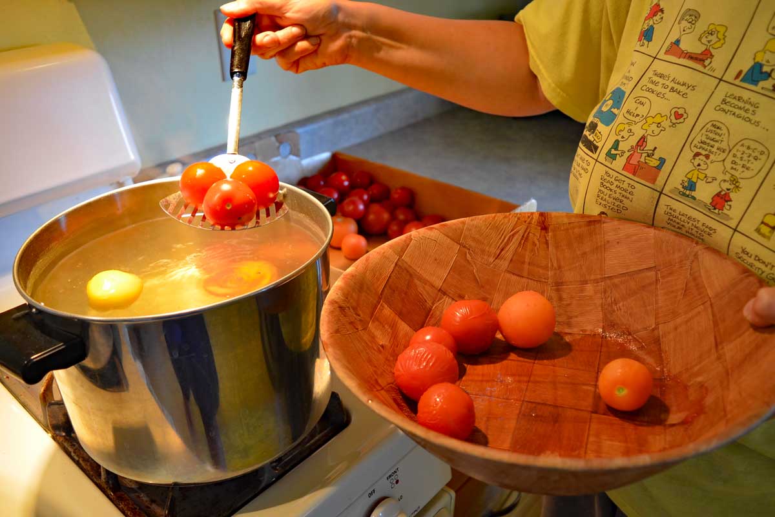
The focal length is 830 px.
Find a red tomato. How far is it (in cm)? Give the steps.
Location: (423, 368)
Opposite edges: (395, 380), (454, 357)
Size in the image = sqrt((454 - 395)**2 + (380 - 357)**2) = 63 px
Real size ~ 5.7 cm
Distance from the camera = focal length * real size / size in the image = 830 * 5.7 / 63 = 75.1 cm
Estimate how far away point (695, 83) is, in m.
0.788
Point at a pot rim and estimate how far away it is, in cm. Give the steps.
Location: (175, 313)
Opposite edges: (13, 283), (327, 248)
Size in the image = sqrt((327 - 13)**2 + (283 - 248)**2) = 316 px
Real size ~ 25.1 cm
Distance from the camera = focal length * real size / size in the image = 830 * 25.1 / 316 = 65.9 cm
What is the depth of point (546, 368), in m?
0.810
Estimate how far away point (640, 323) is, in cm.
82.5
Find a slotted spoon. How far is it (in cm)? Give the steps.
Location: (232, 145)
Opposite edges: (216, 229), (248, 16)
Size in the image = sqrt((248 - 216)**2 + (229 - 16)**2) = 215 px
Real size ~ 22.6 cm
Distance from the camera = focal length * real size / size in the image = 830 * 22.6 / 215 = 87.2 cm
